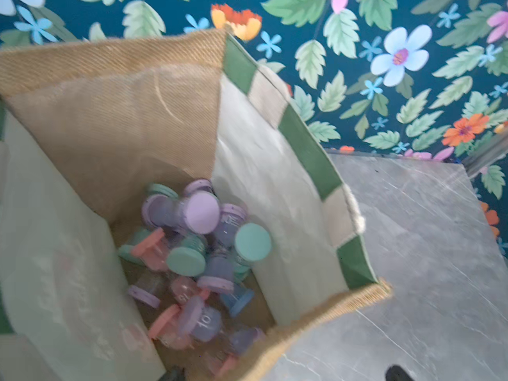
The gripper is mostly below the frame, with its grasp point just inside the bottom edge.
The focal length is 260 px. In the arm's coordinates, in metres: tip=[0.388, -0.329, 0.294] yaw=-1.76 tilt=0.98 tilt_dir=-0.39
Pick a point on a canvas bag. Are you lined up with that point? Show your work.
Canvas bag: pixel (67, 124)
Spot straight below the gripper: (228, 377)
Error right in the image: about -0.162 m
Error up in the image: about 0.173 m
Image right, in the arm's axes = (cos(yaw), sin(yaw)) = (cos(-1.76), sin(-1.76)) = (-0.188, -0.982)
Image up, in the arm's axes = (-sin(yaw), cos(yaw)) = (0.982, -0.188)
Move = error right * image right + error up * image up = -0.162 * (-0.188, -0.982) + 0.173 * (0.982, -0.188) = (0.200, 0.127) m
New position = tip + move = (0.388, -0.329) + (0.200, 0.127) = (0.588, -0.202) m
Length of the move = sqrt(0.200^2 + 0.127^2) = 0.237 m
Lined up (within 0.02 m)? 0.237 >= 0.02, so no
